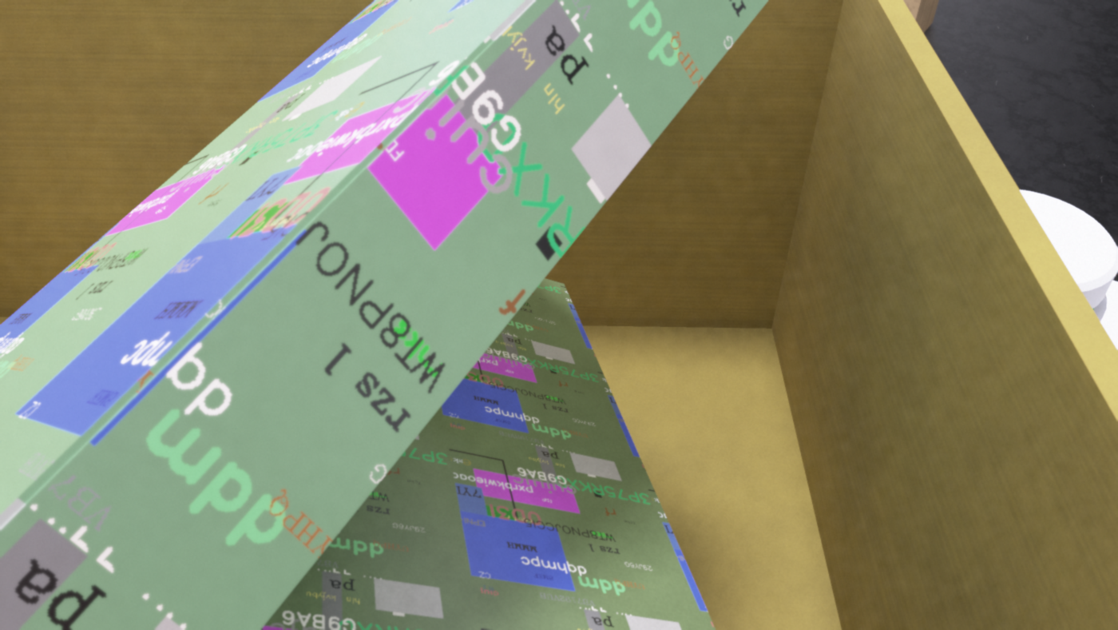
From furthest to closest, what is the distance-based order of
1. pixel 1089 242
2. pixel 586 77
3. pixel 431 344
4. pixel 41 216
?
pixel 41 216 → pixel 1089 242 → pixel 586 77 → pixel 431 344

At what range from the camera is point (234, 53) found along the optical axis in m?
0.342

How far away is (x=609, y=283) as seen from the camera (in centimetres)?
41.2

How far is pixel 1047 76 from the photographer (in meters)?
2.438

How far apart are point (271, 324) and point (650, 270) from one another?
0.949 feet

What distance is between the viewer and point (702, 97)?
1.155 feet

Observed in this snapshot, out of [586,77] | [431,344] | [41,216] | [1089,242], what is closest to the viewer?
[431,344]

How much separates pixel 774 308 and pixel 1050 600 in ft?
0.794

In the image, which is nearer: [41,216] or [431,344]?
[431,344]

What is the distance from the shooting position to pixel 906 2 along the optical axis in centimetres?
244.9

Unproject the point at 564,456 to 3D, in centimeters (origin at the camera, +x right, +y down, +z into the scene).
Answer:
(0.2, 3.8, 25.4)

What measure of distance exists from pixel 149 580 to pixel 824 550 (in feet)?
0.883

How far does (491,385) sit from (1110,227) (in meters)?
2.048

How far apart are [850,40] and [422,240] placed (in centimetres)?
22.4

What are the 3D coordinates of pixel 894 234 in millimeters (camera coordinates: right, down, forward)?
(96, -23, 274)

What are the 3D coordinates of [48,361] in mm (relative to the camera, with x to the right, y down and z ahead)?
(-86, 8, 161)

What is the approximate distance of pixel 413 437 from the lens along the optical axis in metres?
0.142

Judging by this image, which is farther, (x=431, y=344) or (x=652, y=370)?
(x=652, y=370)

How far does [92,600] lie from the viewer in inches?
4.49

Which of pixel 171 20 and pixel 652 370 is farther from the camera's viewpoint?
pixel 652 370

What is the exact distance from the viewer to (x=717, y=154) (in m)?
0.368

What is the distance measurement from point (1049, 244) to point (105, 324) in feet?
0.602

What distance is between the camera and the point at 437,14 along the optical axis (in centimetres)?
20.1
